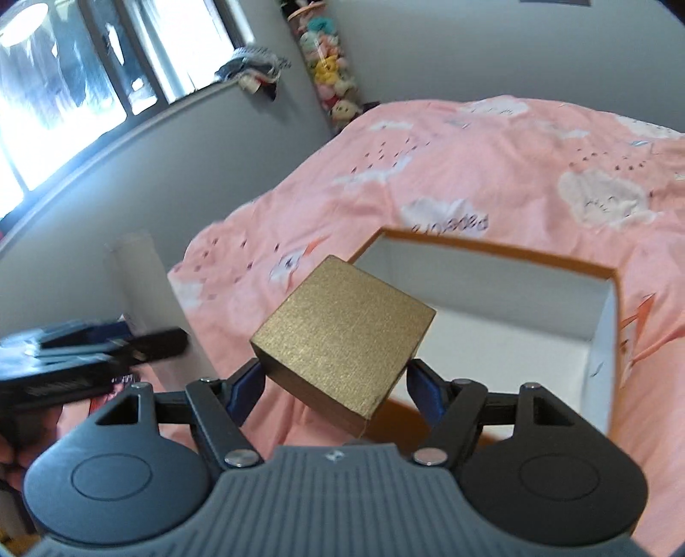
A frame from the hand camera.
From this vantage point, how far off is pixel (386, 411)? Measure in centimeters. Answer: That's 22.5 centimetres.
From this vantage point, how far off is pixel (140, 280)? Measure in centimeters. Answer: That's 16.0 centimetres.
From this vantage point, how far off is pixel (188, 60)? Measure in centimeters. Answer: That's 135.9 centimetres.
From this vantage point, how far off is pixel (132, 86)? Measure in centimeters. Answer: That's 111.8 centimetres.
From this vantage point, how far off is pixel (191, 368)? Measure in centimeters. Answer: That's 18.0 centimetres.
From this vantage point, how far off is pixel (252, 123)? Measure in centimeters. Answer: That's 159.8 centimetres.
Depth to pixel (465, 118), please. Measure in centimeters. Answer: 83.3 centimetres.
